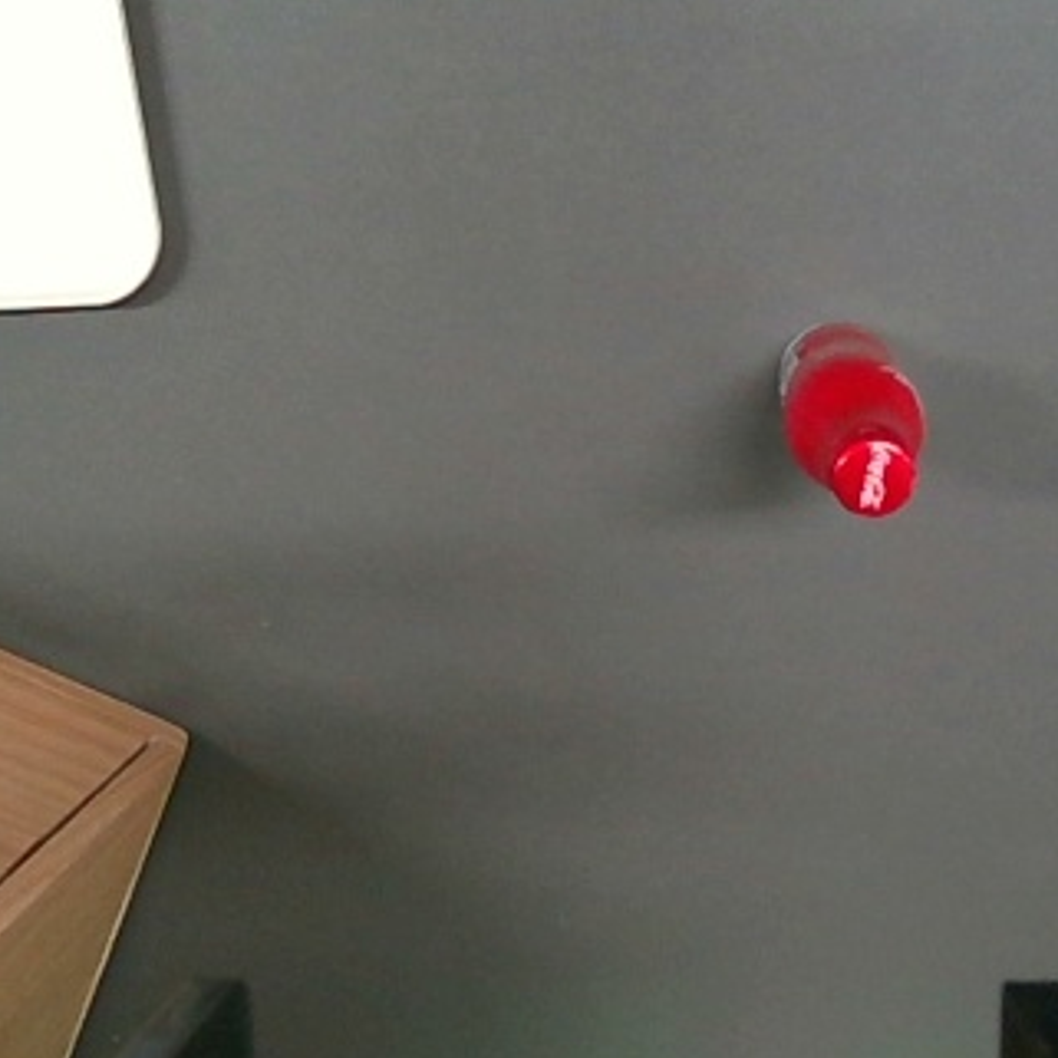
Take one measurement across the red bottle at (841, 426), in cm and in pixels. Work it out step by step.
True size ≈ 4.8 cm
Opposite edges: (795, 455), (907, 386)
Size in the image = √((907 - 795)² + (455 - 386)²) = 132 px
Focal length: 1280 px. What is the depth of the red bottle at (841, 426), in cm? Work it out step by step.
Depth = focal length · true size / size in the image = 1280 · 4.8 / 132 = 46.5 cm
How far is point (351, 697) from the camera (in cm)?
64.8
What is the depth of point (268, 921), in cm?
69.2
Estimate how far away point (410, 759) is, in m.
0.66
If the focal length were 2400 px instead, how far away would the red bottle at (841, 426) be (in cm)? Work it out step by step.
Depth = focal length · true size / size in the image = 2400 · 4.8 / 132 = 87.3 cm
